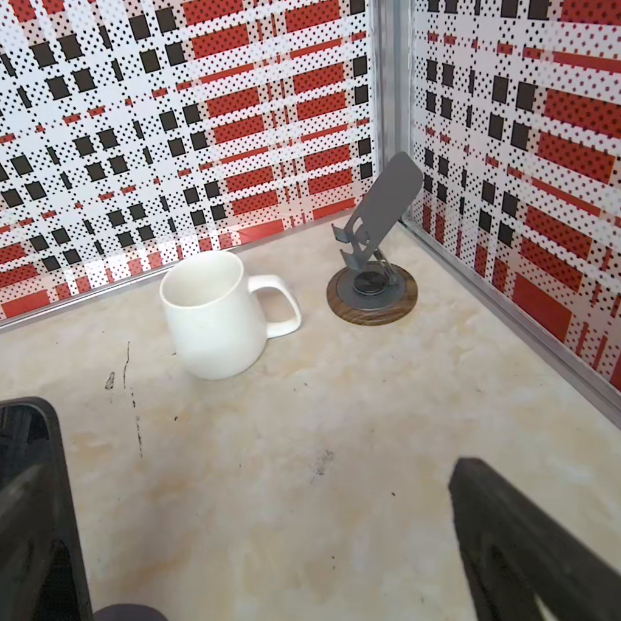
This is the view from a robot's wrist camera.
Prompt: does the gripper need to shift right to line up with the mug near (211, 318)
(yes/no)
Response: no

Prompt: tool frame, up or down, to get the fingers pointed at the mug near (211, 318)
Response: down

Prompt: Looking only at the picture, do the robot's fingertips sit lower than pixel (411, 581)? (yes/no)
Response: no

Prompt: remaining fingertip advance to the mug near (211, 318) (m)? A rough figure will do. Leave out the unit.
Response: 0.23

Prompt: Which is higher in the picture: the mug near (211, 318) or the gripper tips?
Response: the mug near (211, 318)

